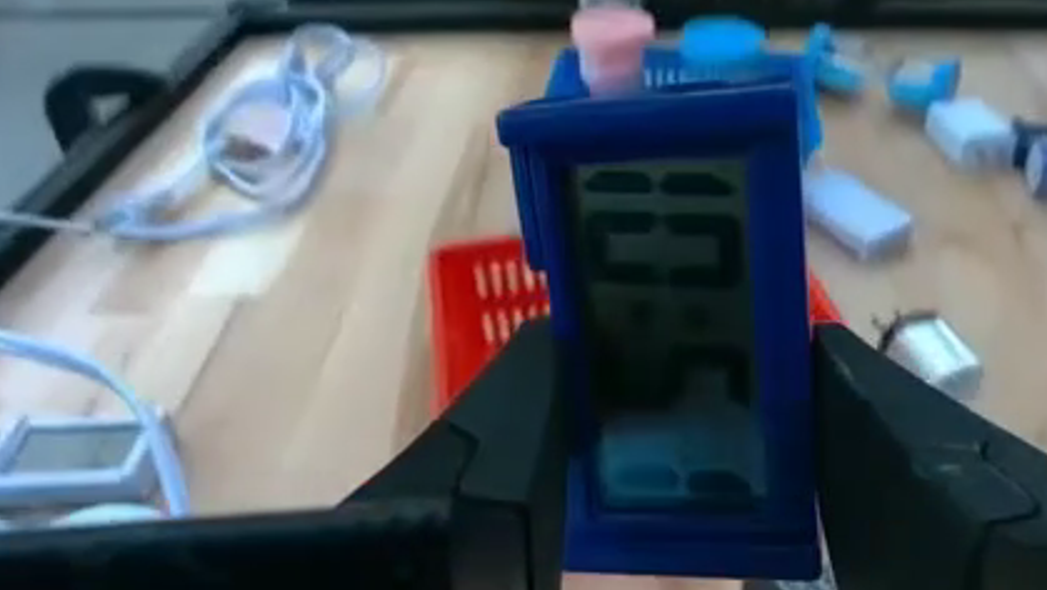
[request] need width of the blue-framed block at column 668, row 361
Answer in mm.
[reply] 30 mm.
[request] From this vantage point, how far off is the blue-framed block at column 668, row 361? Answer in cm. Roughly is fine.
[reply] 10 cm.
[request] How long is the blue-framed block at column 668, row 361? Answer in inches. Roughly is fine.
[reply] 2 in.
